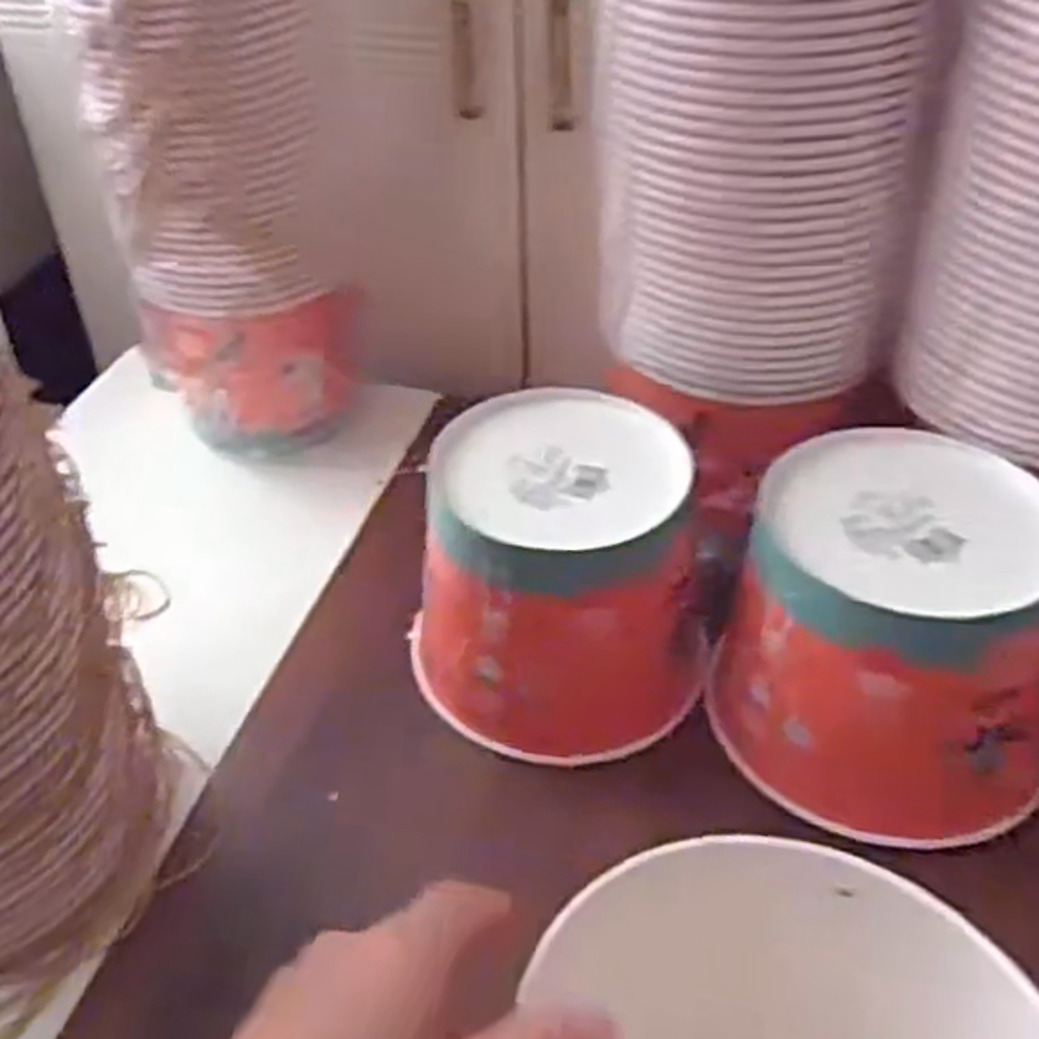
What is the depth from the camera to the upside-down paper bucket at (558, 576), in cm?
57.8
